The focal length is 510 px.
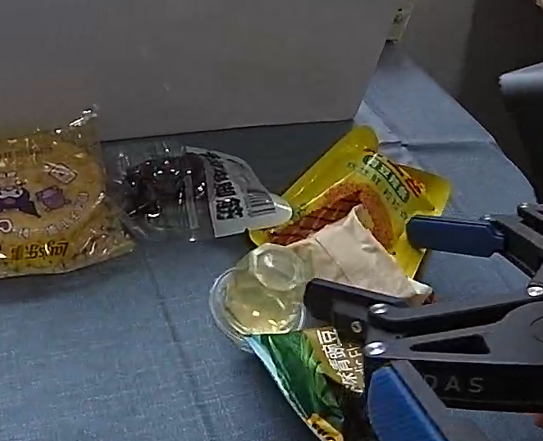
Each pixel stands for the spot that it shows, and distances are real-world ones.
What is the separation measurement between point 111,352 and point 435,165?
26.9 centimetres

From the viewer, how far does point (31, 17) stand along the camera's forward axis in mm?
205

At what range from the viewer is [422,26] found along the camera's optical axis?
2.269 ft

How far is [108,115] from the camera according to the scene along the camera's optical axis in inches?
10.69

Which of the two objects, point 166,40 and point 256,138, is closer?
point 166,40

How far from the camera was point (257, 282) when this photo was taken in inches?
8.59

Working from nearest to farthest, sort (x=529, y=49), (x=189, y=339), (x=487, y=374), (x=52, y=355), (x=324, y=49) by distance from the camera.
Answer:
(x=487, y=374), (x=52, y=355), (x=189, y=339), (x=324, y=49), (x=529, y=49)

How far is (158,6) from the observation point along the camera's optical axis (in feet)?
0.769

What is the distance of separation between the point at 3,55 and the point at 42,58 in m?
0.020

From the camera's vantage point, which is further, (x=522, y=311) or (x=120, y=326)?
(x=120, y=326)

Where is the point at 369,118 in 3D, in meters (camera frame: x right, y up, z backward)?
(0.077, 0.078, -0.380)

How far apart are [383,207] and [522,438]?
15.3 centimetres

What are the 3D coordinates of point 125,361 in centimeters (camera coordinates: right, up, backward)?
(-5.9, -5.9, -19.8)

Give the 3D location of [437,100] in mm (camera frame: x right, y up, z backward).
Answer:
(158, 109, -443)

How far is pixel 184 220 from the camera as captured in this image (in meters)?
0.255

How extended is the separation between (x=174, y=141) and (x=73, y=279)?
11.7 cm

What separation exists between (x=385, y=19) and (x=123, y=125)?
0.605 feet

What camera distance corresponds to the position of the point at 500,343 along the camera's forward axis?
5.92 inches

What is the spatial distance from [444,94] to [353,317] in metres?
0.336

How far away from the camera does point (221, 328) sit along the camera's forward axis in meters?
0.223

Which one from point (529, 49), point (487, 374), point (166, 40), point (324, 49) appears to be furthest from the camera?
point (529, 49)

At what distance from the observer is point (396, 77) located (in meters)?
0.452

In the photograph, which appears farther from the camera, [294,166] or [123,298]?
[294,166]
